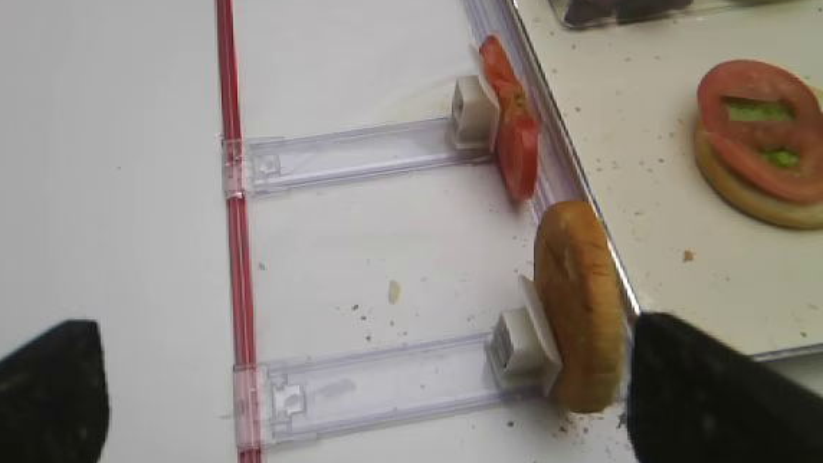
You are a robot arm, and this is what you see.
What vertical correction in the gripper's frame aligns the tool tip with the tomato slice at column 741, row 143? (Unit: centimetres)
down 3.7 centimetres

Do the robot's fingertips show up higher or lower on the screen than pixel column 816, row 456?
higher

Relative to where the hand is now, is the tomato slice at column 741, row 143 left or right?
right

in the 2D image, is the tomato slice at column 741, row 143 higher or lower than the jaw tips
higher

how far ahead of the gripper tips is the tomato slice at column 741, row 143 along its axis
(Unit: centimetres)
25.5 centimetres

